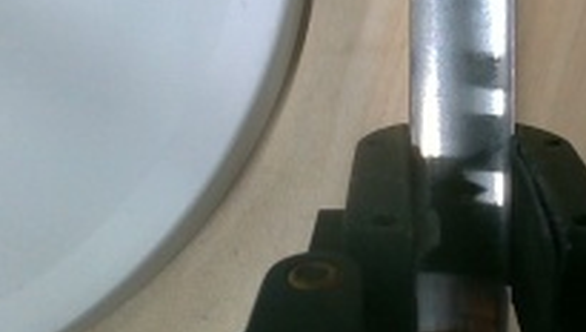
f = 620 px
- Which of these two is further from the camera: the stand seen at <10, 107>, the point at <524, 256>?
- the stand seen at <10, 107>
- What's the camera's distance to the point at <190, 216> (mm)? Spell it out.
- one hundred thirty-four millimetres
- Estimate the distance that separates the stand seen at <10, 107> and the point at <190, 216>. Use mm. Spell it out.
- forty-six millimetres
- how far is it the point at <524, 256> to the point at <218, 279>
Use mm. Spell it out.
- seventy-six millimetres
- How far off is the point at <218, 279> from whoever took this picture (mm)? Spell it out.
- one hundred forty-one millimetres
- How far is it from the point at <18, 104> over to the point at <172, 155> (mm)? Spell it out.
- thirty-six millimetres
